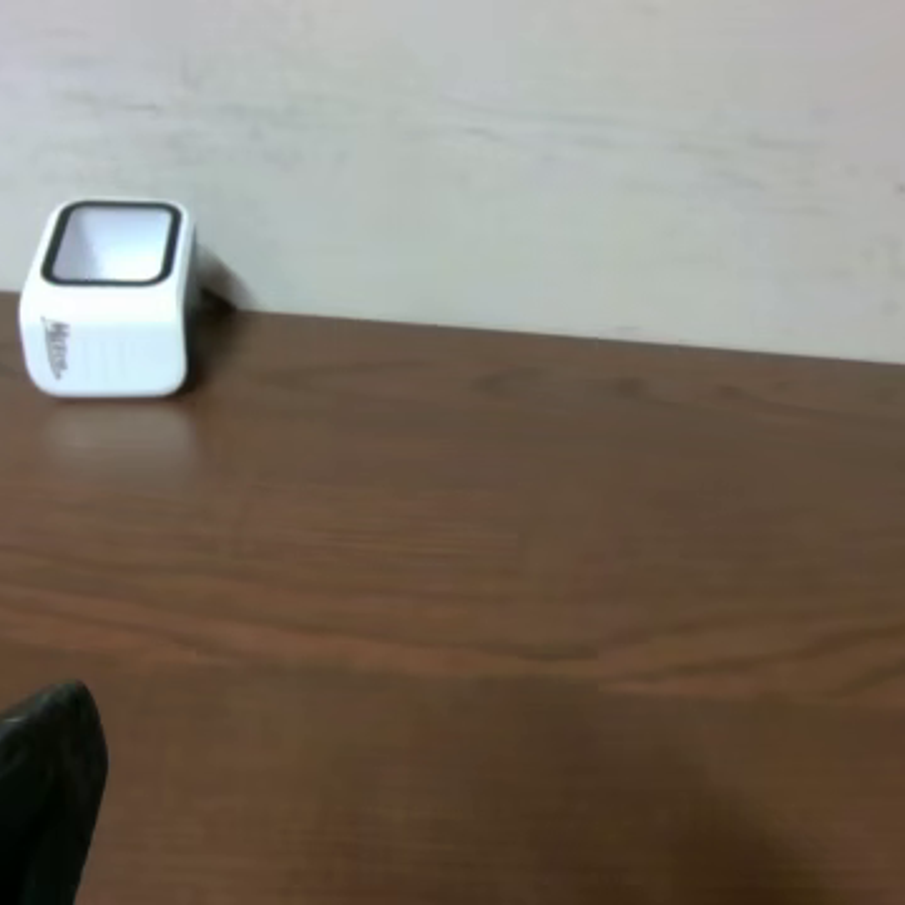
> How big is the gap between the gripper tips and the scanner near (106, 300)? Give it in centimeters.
43.8
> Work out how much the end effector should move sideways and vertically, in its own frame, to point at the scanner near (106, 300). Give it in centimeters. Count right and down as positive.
-22.8, 4.1
